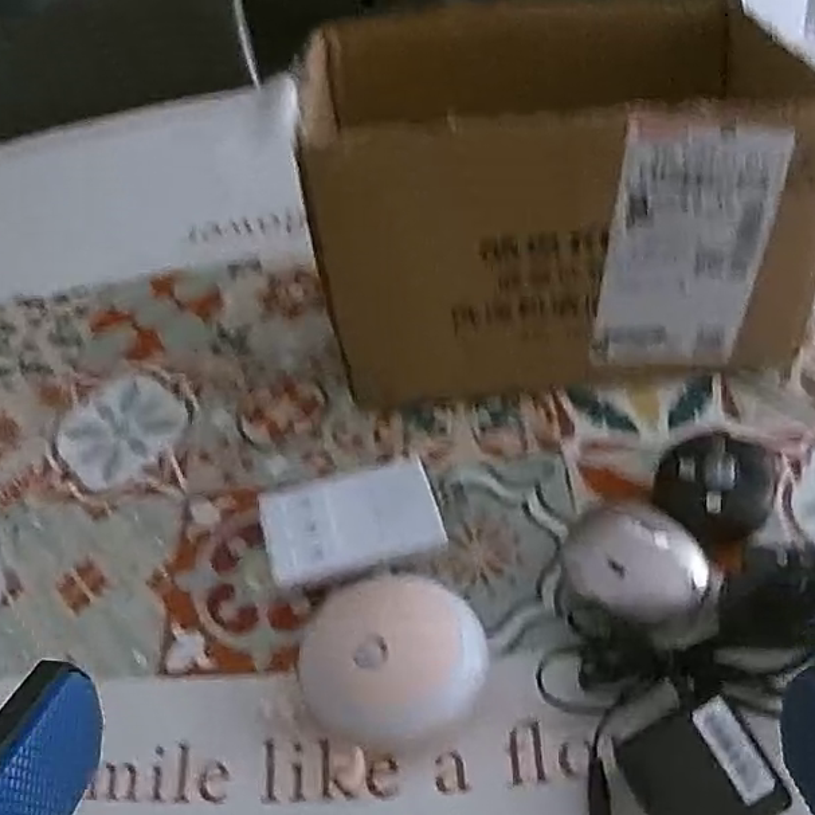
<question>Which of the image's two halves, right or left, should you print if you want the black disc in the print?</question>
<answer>right</answer>
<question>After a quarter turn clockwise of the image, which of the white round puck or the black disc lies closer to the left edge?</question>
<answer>the white round puck</answer>
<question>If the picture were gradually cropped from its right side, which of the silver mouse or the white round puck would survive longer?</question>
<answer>the white round puck</answer>
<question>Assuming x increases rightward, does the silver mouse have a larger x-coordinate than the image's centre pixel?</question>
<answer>yes</answer>
